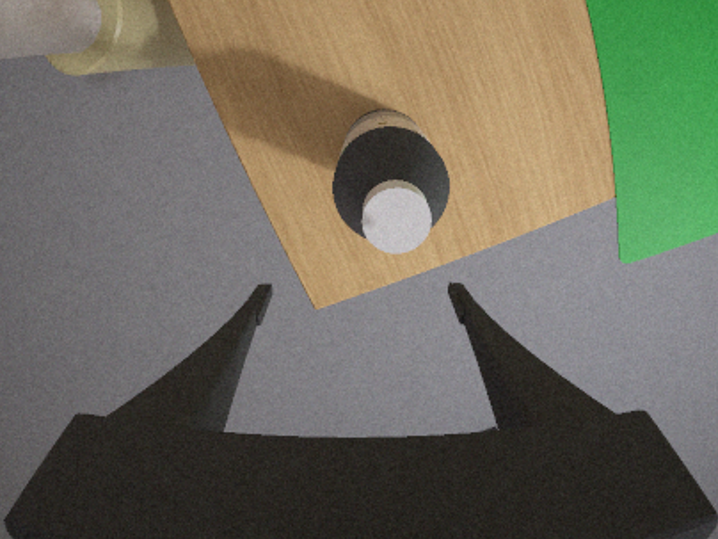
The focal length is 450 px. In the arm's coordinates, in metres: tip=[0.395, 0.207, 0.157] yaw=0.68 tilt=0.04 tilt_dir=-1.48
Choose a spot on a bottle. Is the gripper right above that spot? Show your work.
Bottle: pixel (391, 201)
Going straight down, the gripper lands at: (362, 227)
Error right in the image ≈ 0.012 m
Error up in the image ≈ 0.023 m
Image right, in the arm's axes = (cos(yaw), sin(yaw)) = (cos(0.68), sin(0.68)) = (0.778, 0.629)
Image up, in the arm's axes = (-sin(yaw), cos(yaw)) = (-0.629, 0.778)
Move = error right × image right + error up × image up = 0.012 × (0.778, 0.629) + 0.023 × (-0.629, 0.778) = (-0.005, 0.025) m
Target = tip + move = (0.395, 0.207) + (-0.005, 0.025) = (0.390, 0.232) m
Length of the move = √((-0.005)² + 0.025²) = 0.025 m
Lined up (within 0.02 m)? 0.025 ≥ 0.02, so no
